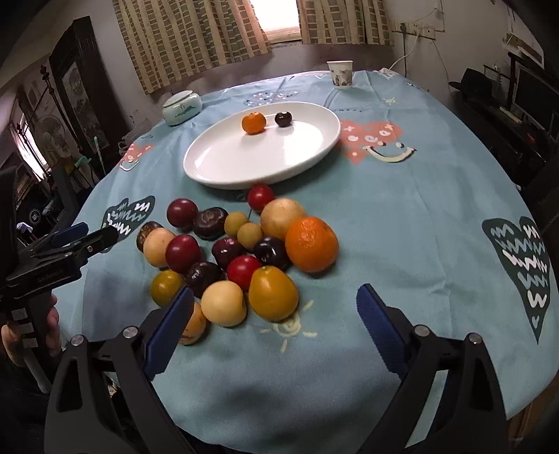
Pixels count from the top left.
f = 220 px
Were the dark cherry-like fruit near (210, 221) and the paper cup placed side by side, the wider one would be the paper cup.
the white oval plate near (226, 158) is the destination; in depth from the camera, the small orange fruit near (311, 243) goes farther
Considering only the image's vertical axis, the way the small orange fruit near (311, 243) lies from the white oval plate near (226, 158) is down.
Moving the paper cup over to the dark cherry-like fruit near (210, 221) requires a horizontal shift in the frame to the left.
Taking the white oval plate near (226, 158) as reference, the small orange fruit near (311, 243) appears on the right side in the photo.
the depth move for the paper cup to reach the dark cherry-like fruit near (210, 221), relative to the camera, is closer
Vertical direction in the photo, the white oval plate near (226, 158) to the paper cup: up.
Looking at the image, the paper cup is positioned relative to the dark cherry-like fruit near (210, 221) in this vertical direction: up.
